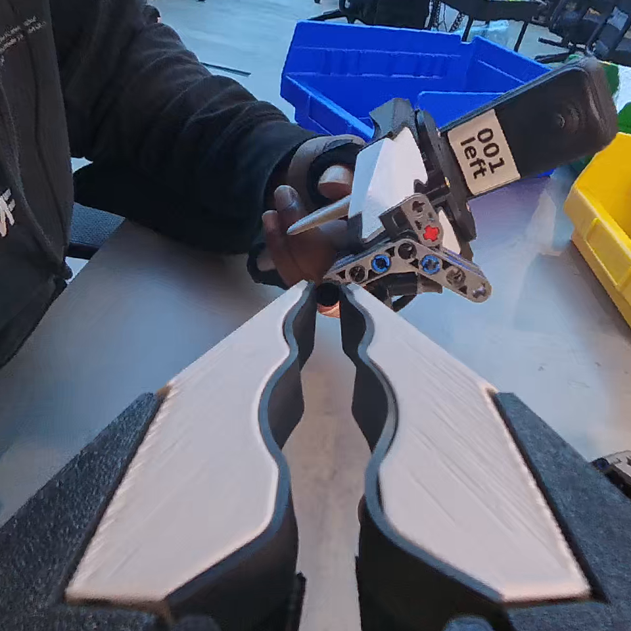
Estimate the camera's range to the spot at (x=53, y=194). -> 31.1cm
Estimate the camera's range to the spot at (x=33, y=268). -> 29.1cm
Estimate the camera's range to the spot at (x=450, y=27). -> 257.2cm
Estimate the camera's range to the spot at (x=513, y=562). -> 6.4cm
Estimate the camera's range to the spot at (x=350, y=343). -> 13.1cm
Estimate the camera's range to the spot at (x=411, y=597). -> 7.0cm
